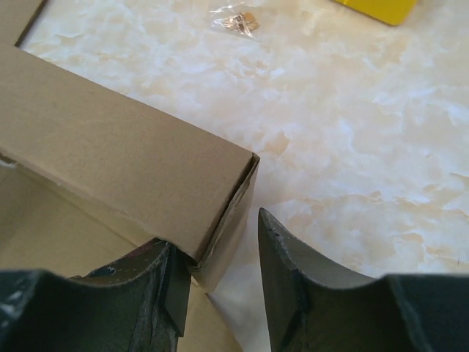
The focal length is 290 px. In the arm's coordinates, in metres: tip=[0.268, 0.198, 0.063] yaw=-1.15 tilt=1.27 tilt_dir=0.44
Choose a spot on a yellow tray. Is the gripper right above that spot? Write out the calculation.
Yellow tray: pixel (390, 11)
Where the gripper would land: (227, 217)
Gap right in the image ≈ 0.132 m
Gap up in the image ≈ 0.179 m
Image right, in the arm's axes = (cos(yaw), sin(yaw)) = (cos(-1.15), sin(-1.15)) = (0.408, -0.913)
Image up, in the arm's axes = (-sin(yaw), cos(yaw)) = (0.913, 0.408)
Move = gap right · image right + gap up · image up = 0.132 · (0.408, -0.913) + 0.179 · (0.913, 0.408) = (0.217, -0.047) m
Target = tip + move = (0.268, 0.198) + (0.217, -0.047) = (0.485, 0.151) m
Distance to move = √(0.217² + (-0.047)²) = 0.222 m
Lined up (within 0.02 m)? 0.222 ≥ 0.02, so no
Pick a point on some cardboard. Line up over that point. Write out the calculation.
Cardboard: pixel (150, 174)
Where the gripper would land: (227, 217)
Gap right in the image ≈ -0.027 m
Gap up in the image ≈ 0.006 m
Image right, in the arm's axes = (cos(yaw), sin(yaw)) = (cos(-1.15), sin(-1.15)) = (0.408, -0.913)
Image up, in the arm's axes = (-sin(yaw), cos(yaw)) = (0.913, 0.408)
Move = gap right · image right + gap up · image up = -0.027 · (0.408, -0.913) + 0.006 · (0.913, 0.408) = (-0.006, 0.027) m
Target = tip + move = (0.268, 0.198) + (-0.006, 0.027) = (0.262, 0.225) m
Distance to move = √((-0.006)² + 0.027²) = 0.028 m
Already lined up (within 0.02 m)? 0.028 ≥ 0.02, so no
